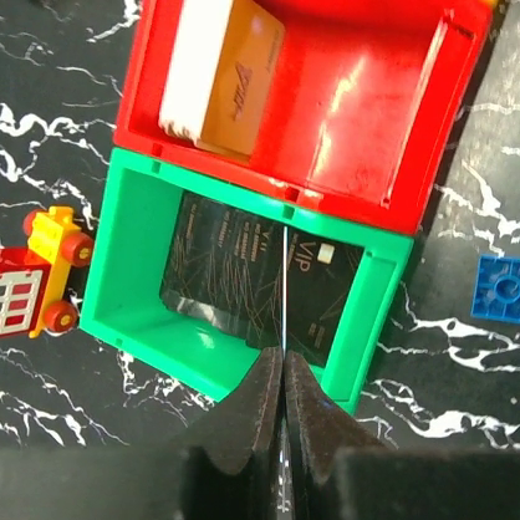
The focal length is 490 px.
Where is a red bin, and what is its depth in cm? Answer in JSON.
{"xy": [373, 112], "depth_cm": 30.2}
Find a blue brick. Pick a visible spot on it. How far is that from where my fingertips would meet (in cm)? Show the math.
Where the fingertips would meet: at (283, 362), depth ≈ 14.9 cm
Blue brick: at (509, 290), depth ≈ 24.8 cm
Ahead = object depth - fingertip depth = 24.8 - 14.9 = 9.9 cm
Right of the fingertips ≈ 11.4 cm
Down from the fingertips ≈ -2.4 cm
Straight-line distance = sqrt(ahead^2 + right^2 + down^2) = sqrt(9.9^2 + 11.4^2 + (-2.4)^2) = 15.3 cm
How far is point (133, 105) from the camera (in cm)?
28.3
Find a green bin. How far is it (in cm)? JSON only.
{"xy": [143, 305], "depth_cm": 35.5}
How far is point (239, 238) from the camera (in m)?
0.33
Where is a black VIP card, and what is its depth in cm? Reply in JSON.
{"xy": [227, 275], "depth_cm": 34.2}
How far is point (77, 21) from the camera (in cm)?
38.9
